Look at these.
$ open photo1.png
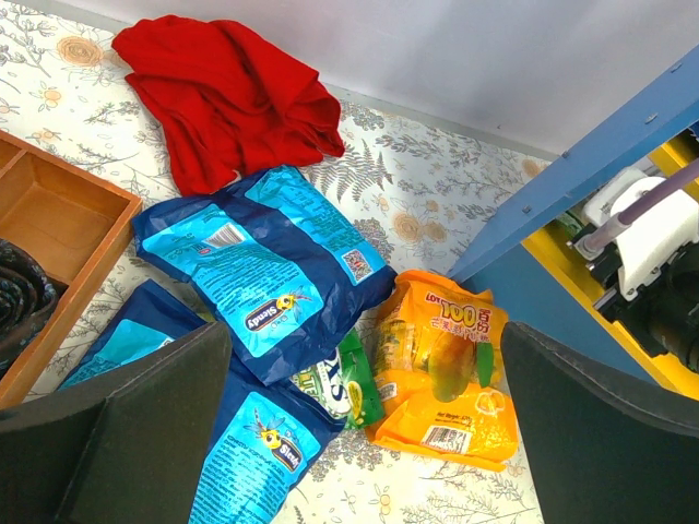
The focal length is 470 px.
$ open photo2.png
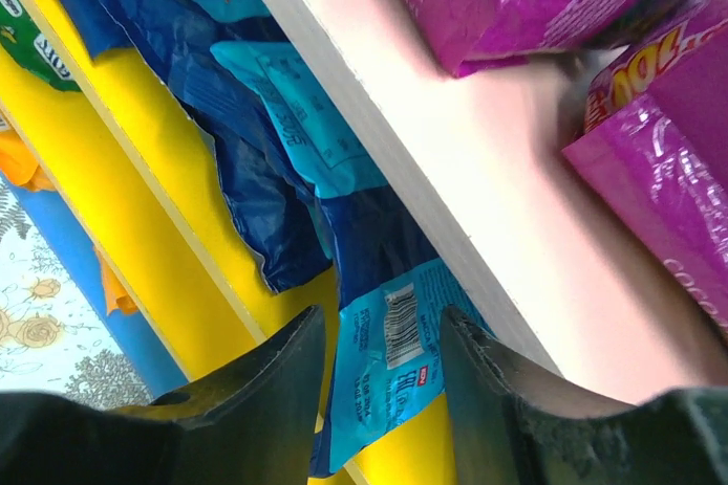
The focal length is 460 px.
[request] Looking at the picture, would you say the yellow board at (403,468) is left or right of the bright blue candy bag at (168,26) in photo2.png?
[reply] right
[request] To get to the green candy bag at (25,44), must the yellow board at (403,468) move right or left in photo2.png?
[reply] left
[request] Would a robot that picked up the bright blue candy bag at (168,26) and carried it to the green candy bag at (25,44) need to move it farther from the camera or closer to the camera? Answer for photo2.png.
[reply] farther
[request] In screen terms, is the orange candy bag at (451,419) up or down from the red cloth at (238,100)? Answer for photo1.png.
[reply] down
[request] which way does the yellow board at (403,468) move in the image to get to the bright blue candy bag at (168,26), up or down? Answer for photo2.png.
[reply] up
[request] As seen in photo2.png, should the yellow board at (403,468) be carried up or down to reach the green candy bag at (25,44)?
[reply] up
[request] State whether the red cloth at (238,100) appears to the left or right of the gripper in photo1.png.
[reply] left
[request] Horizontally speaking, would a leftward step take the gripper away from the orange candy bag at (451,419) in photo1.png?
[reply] Yes.
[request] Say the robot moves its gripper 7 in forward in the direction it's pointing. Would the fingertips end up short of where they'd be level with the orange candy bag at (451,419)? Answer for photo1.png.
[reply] No.
